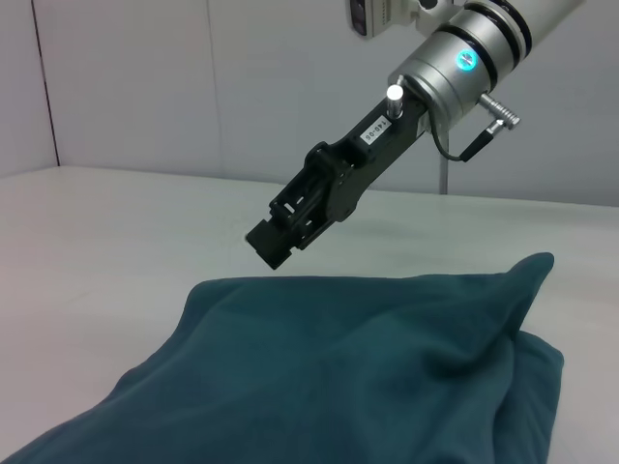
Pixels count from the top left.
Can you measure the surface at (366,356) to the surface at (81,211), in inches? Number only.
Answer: 23.2
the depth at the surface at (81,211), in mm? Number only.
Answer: 824
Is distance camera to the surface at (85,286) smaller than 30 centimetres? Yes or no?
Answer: no
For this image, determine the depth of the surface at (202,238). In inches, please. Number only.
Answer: 27.0
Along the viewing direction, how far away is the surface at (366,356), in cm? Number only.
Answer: 35.9
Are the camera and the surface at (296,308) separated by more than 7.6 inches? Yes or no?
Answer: yes
